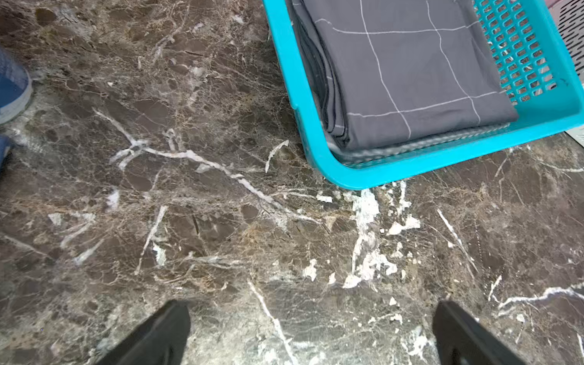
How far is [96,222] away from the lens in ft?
0.744

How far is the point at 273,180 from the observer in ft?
0.878

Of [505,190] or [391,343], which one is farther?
[505,190]

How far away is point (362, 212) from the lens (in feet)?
0.932

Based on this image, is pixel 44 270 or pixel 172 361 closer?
pixel 172 361

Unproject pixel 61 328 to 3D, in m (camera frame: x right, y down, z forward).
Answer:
(-0.166, 0.098, 0.209)

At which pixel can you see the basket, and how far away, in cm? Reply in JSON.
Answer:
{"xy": [443, 153], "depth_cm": 19.7}

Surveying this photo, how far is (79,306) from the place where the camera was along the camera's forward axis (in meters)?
0.214

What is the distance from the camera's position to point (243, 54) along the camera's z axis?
289 millimetres

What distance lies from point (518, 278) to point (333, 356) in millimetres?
264

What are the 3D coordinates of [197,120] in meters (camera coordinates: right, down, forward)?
(-0.093, -0.058, 0.262)

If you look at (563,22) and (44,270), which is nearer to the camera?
(44,270)

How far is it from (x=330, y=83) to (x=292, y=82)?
0.048 metres

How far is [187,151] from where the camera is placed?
0.835 feet

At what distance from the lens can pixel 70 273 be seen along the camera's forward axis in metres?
0.216

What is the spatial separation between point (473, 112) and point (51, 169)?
0.384 m

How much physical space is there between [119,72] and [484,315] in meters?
0.461

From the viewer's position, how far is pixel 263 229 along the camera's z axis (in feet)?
0.840
